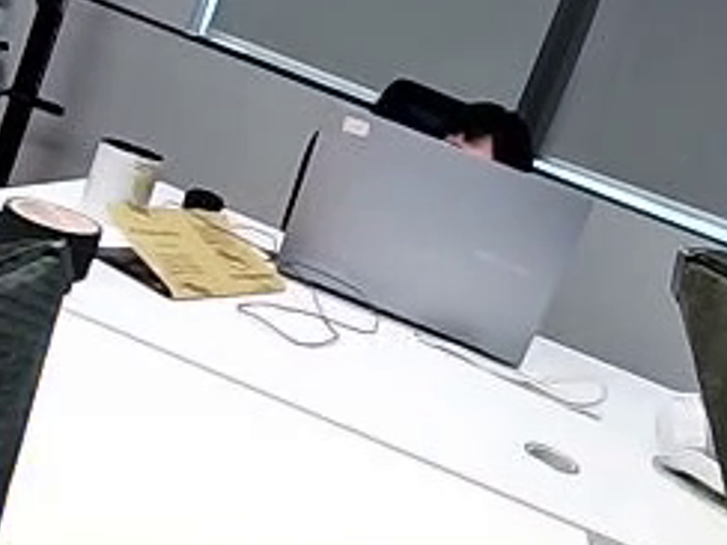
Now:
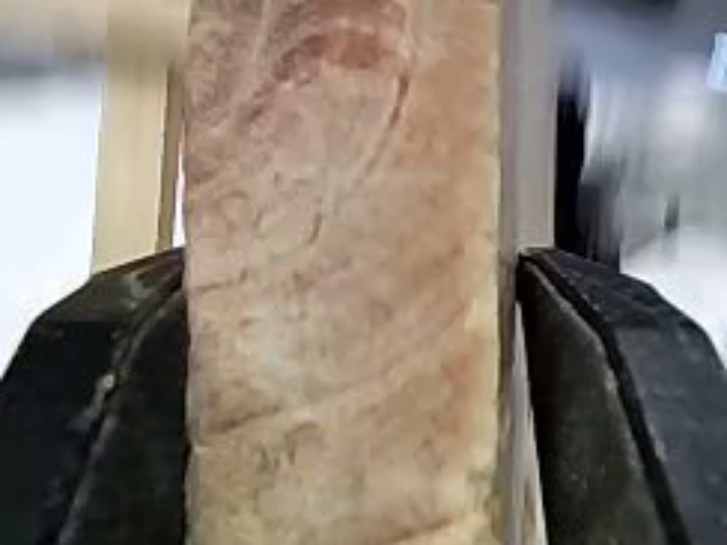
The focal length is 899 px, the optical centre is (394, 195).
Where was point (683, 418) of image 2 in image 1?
on the gripper
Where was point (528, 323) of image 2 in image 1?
on the gripper
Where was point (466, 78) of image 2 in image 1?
moved
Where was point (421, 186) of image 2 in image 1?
moved
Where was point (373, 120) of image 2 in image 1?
moved
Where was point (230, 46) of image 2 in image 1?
moved
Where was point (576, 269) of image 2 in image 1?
on the gripper
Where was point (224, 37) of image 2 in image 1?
moved
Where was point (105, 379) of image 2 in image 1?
on the gripper
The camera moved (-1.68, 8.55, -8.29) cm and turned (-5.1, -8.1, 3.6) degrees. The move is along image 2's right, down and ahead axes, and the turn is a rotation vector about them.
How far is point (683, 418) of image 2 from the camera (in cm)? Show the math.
In image 1: it moves with the camera, so can't triangulate
Depth by eye ≈ 6.6 cm
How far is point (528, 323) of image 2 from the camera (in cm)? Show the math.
In image 1: it moves with the camera, so can't triangulate
Depth by eye ≈ 9.0 cm
